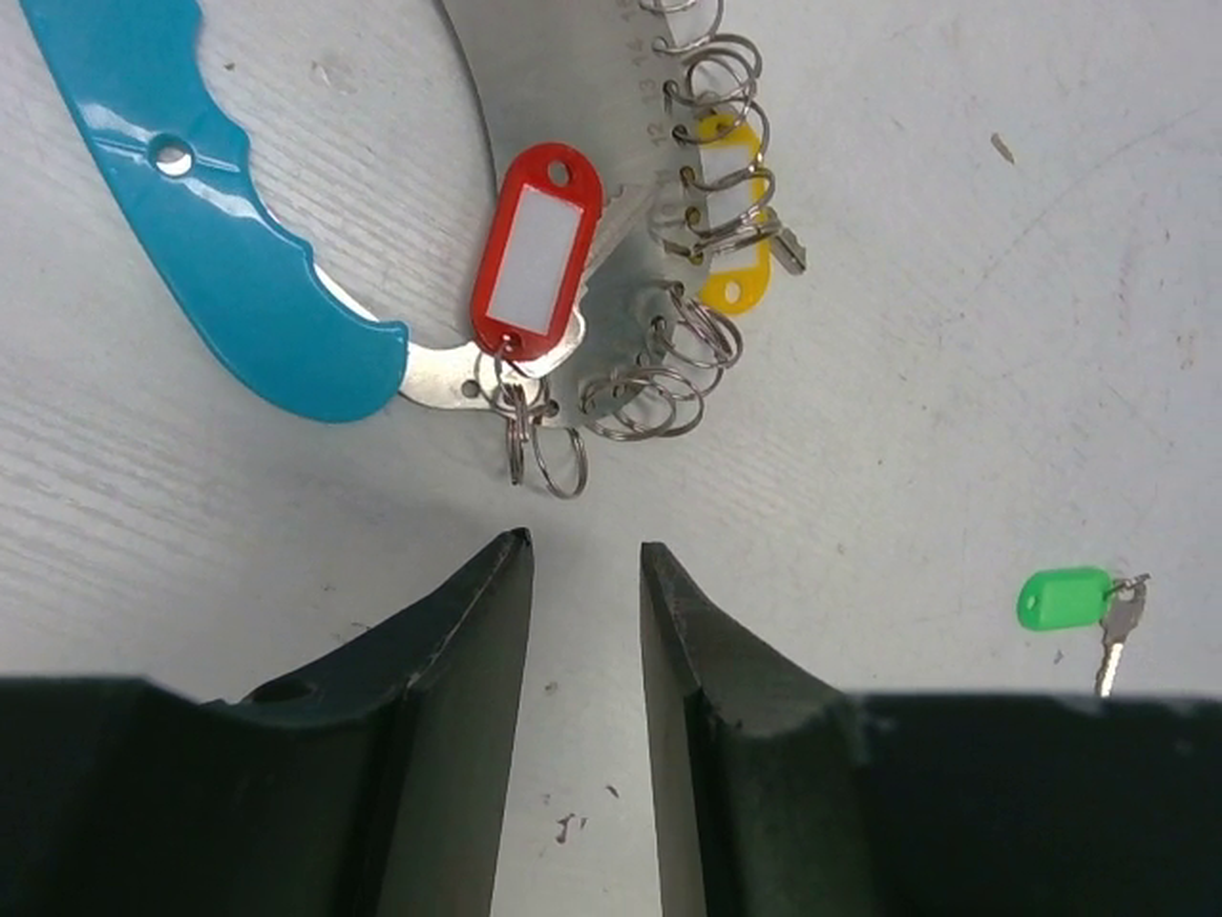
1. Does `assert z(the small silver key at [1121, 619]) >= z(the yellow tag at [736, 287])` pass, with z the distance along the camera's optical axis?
yes
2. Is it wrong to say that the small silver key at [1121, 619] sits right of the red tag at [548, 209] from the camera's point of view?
no
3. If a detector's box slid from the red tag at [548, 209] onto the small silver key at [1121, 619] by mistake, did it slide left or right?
right
